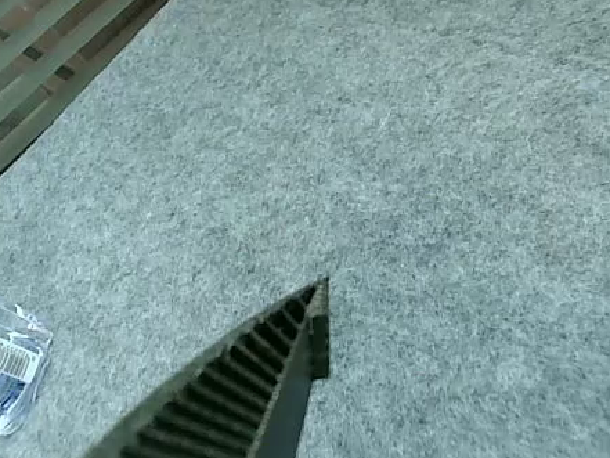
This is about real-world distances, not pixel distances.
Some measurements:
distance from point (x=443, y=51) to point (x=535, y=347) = 13.4 cm.
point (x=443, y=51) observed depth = 25.3 cm.
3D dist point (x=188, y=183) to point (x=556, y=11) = 16.6 cm.
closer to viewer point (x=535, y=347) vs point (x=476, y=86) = Point (x=535, y=347).
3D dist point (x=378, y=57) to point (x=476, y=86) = 5.1 cm.
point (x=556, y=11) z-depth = 24.0 cm.
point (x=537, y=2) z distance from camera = 24.7 cm.
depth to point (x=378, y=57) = 26.7 cm.
